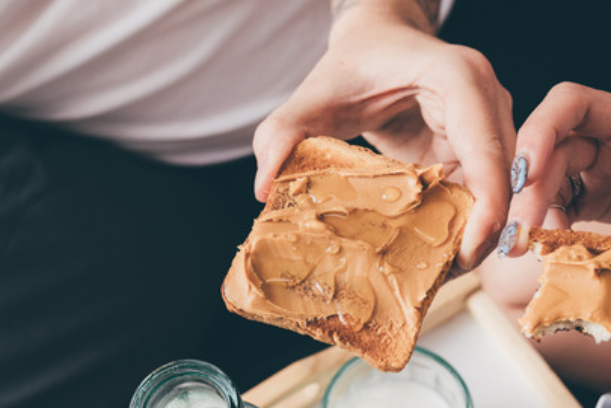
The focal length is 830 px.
[request] What's the depth to the slice of toast with peanut butter at (350,250), in centimetres?
[reply] ~36.9 cm
[request] Tell me the distance from the viewpoint to the surface at (418,250). (Unit: centimetres)
[reply] ~38.0 cm
[request] How far does the surface at (29,301) lie from the point of view of this shot, in centimetres?
[reply] ~53.0 cm
[request] the depth at the surface at (371,266), in centimetres?
[reply] ~37.1 cm
[request] From the camera, how far is the surface at (379,315), in centimetres?
[reply] ~37.8 cm
[request] how far the surface at (29,301) from the slice of toast with peanut butter at (350,250)
(Unit: centimetres)
[reply] ~27.1 cm
